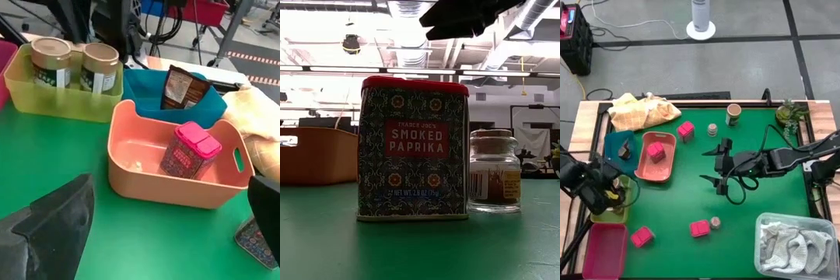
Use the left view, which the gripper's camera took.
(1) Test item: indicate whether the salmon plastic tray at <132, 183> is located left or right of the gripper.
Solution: left
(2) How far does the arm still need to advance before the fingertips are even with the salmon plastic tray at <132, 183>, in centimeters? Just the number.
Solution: 18.6
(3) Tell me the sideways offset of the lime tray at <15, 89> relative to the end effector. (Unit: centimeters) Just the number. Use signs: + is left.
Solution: 22.5
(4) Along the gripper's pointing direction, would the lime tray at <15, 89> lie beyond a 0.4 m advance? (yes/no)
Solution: no
